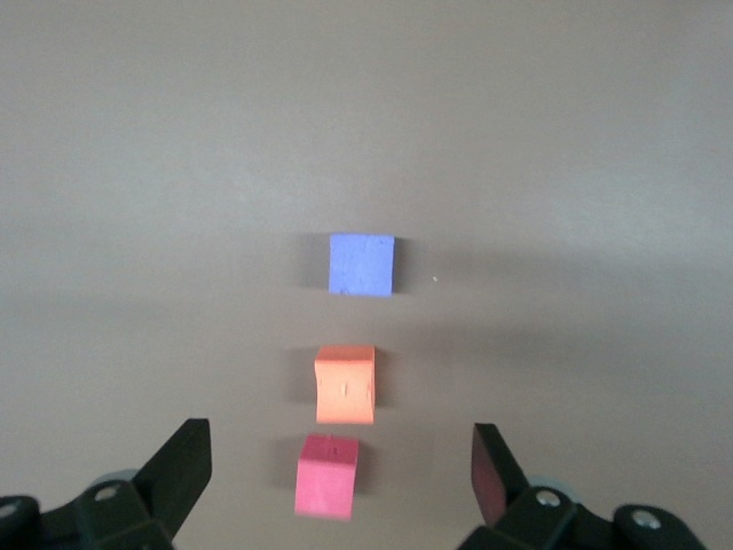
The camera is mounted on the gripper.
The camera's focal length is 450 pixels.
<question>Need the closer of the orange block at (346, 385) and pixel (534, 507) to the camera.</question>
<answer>Pixel (534, 507).</answer>
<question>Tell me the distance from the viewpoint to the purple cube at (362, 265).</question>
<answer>0.433 m.</answer>
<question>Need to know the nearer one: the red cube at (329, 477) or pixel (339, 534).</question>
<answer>The red cube at (329, 477).</answer>
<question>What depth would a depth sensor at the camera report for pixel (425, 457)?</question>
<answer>0.516 m.</answer>
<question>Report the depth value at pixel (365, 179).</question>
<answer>0.479 m.</answer>
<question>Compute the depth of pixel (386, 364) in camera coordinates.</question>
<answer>0.504 m.</answer>
